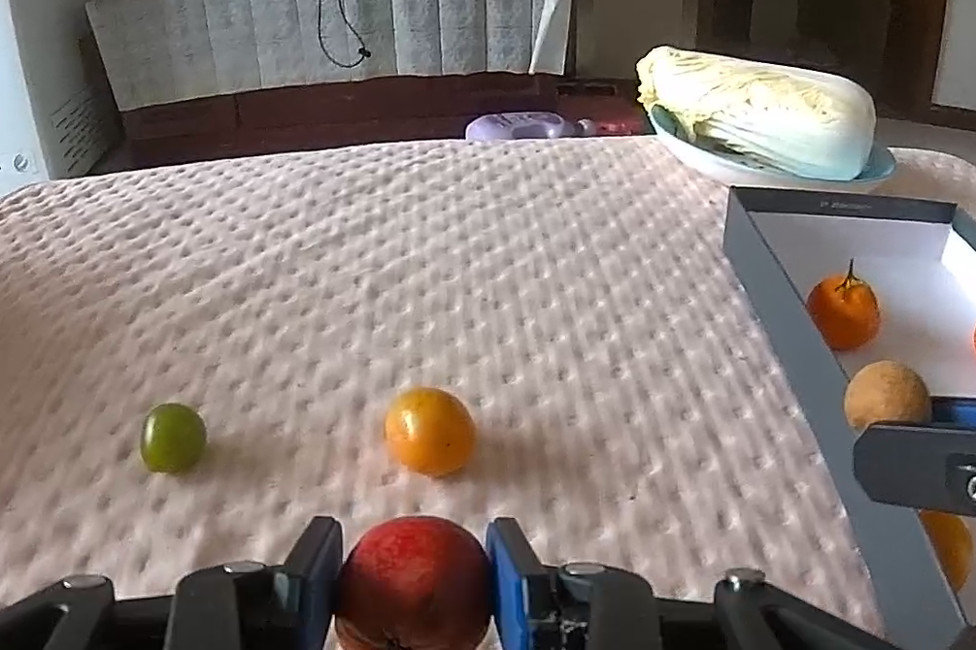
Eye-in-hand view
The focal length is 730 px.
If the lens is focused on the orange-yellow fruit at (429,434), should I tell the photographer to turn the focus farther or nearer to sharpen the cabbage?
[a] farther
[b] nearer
[a]

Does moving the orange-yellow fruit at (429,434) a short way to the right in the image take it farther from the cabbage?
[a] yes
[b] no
[b]

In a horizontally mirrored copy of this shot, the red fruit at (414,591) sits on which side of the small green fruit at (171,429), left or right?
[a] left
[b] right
[a]

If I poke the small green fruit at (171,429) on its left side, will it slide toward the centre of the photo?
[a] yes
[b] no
[a]

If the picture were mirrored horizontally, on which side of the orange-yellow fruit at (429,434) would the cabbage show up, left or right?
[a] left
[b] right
[a]

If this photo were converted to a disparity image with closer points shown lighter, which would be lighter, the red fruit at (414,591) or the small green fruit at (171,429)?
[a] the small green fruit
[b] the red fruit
[b]

